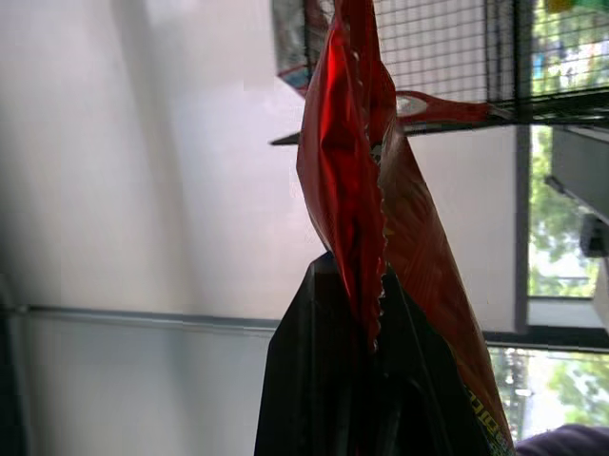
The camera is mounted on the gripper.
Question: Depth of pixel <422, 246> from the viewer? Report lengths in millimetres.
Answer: Roughly 128 mm from the viewpoint.

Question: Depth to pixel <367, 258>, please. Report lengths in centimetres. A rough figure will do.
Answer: The camera is 7 cm from pixel <367, 258>.

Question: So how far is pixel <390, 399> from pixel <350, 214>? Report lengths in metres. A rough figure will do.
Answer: Roughly 0.03 m.

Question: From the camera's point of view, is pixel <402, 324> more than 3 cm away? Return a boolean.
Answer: True

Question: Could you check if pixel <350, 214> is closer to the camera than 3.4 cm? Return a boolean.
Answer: False

